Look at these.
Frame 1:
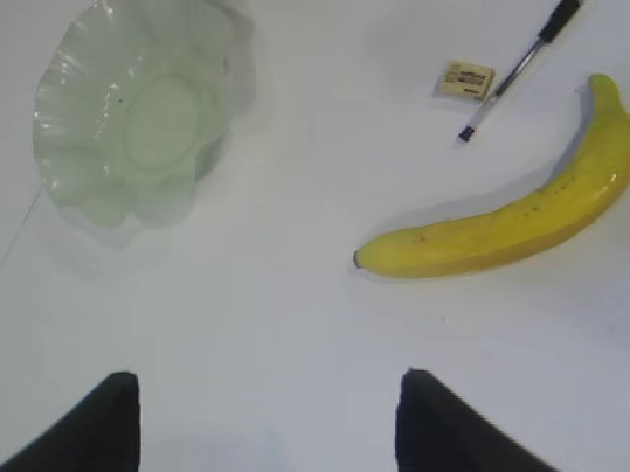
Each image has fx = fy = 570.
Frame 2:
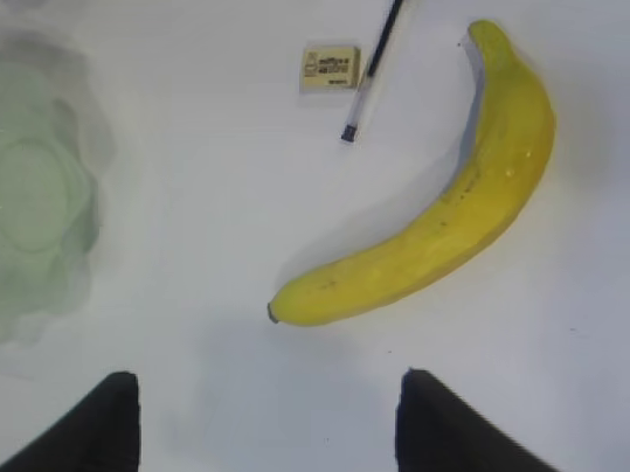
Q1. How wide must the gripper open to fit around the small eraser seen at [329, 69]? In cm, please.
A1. 3.4

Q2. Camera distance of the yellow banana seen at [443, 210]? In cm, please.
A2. 28.2

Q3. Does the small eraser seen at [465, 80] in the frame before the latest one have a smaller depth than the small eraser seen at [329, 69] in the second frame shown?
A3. No

